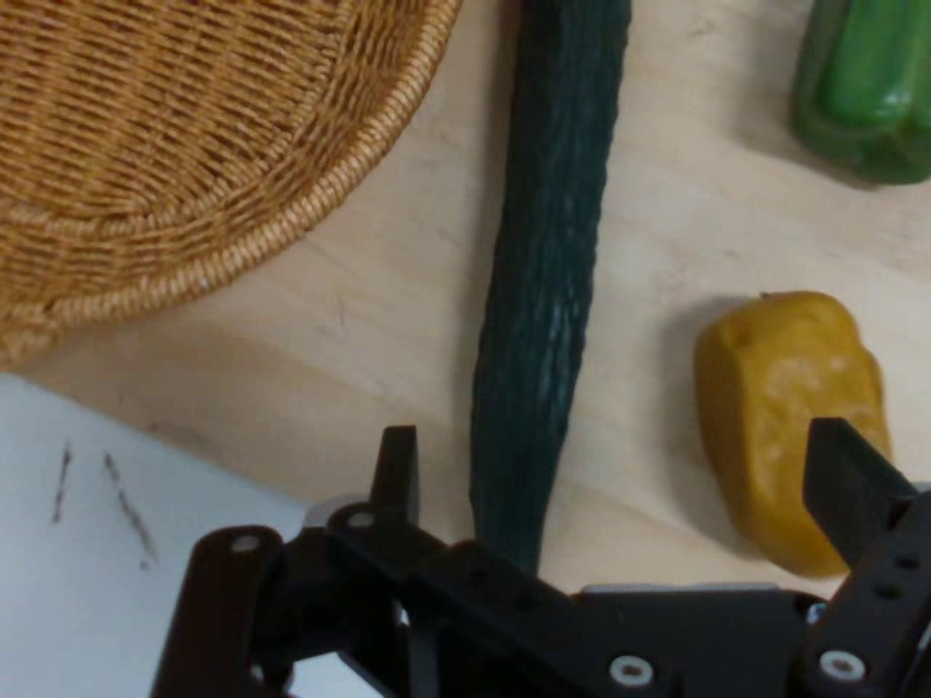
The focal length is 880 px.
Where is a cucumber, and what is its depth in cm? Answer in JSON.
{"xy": [573, 39], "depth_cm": 30.6}
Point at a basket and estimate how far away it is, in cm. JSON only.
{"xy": [182, 134], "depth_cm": 32.6}
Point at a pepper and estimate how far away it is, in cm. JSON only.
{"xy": [861, 95], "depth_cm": 28.8}
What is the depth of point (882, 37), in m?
0.286
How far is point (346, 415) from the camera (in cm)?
31.9
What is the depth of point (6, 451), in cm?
32.5
